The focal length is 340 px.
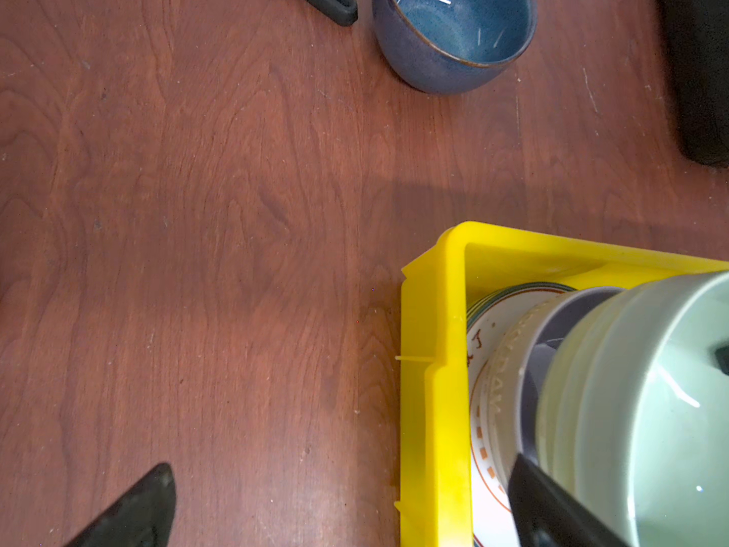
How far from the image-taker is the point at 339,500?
0.795 feet

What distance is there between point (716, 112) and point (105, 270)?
61.3cm

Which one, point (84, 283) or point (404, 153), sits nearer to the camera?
point (84, 283)

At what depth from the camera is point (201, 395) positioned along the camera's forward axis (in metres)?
0.228

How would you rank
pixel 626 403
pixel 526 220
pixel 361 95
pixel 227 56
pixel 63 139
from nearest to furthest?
pixel 626 403 → pixel 63 139 → pixel 227 56 → pixel 361 95 → pixel 526 220

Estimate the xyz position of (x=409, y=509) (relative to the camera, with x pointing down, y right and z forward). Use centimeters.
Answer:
(15.3, 3.1, 23.5)

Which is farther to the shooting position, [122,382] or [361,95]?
[361,95]

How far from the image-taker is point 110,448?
0.676 ft

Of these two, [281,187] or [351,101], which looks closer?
[281,187]

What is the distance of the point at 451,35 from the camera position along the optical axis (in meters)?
0.350

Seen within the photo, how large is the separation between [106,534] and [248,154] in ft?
0.830

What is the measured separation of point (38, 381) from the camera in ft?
0.660

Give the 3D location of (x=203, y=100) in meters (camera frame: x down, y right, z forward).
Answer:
(-0.130, -0.130, 0.269)

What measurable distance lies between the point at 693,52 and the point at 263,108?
1.653 ft

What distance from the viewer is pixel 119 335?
220mm

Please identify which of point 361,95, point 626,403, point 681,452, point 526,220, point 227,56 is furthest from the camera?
point 526,220

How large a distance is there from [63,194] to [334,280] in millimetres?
199

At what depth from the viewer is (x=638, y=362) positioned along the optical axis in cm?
14.2

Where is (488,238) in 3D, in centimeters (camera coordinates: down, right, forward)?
(-1.9, 7.1, 20.3)

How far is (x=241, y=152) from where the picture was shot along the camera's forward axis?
0.270 metres

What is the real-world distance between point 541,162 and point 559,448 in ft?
0.969

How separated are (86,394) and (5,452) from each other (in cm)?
5.0

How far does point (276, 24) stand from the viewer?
11.92 inches
